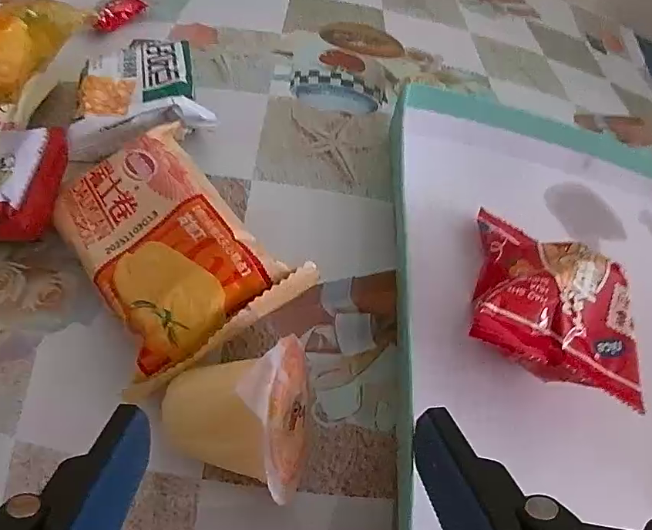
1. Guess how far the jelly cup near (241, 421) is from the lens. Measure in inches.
4.4
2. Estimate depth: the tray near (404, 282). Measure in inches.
6.4
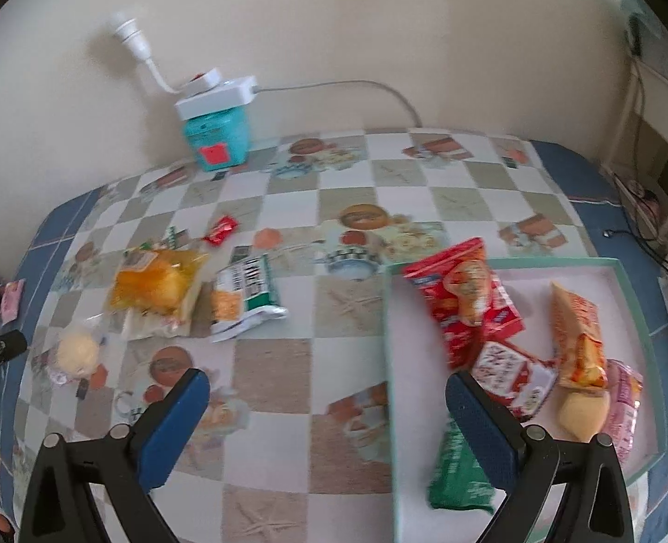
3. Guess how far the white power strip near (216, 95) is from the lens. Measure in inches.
11.9
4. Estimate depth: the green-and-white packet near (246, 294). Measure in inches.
8.9
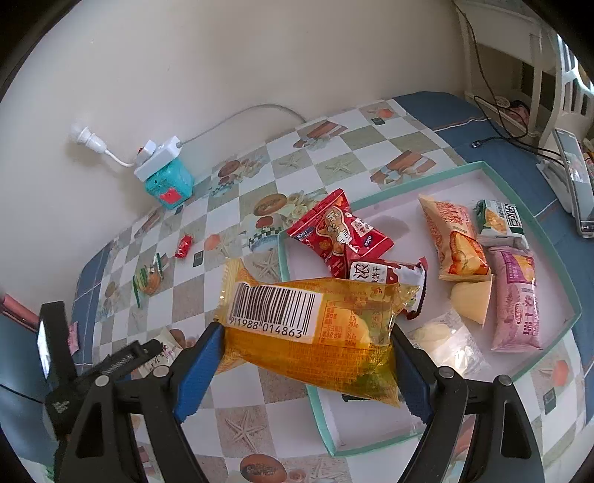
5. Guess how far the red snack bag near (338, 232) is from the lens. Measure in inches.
8.2
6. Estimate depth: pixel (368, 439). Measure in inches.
5.9
